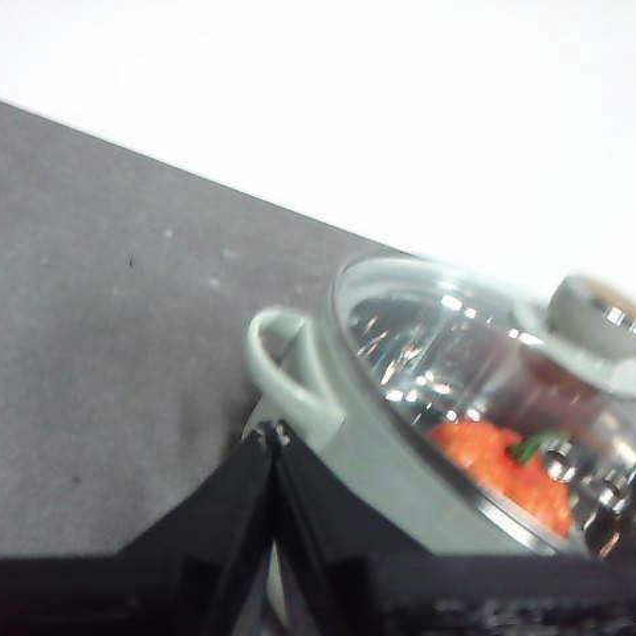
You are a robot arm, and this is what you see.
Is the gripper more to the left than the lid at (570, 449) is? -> yep
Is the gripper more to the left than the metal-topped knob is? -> yep
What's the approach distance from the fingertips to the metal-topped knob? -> about 14.4 cm
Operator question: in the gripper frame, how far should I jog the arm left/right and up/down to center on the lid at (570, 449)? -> right by 17.9 cm; down by 12.9 cm
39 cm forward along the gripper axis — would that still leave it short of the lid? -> nope
